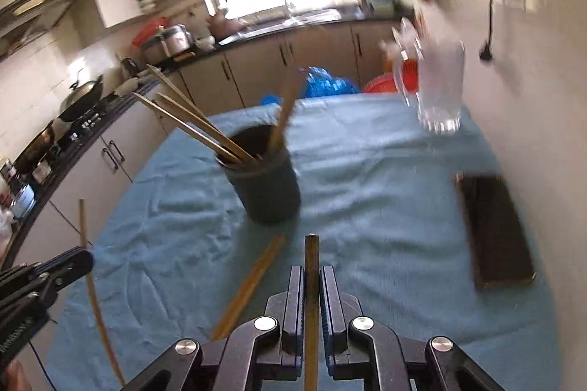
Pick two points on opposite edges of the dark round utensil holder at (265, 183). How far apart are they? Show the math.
Actual size ~ 12.3 cm
Edge pixels: (239, 131), (289, 218)
Size in pixels = sqrt((289 - 239)**2 + (218 - 131)**2) = 100 px
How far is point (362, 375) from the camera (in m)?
0.067
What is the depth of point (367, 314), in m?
0.221
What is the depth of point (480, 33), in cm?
41.9
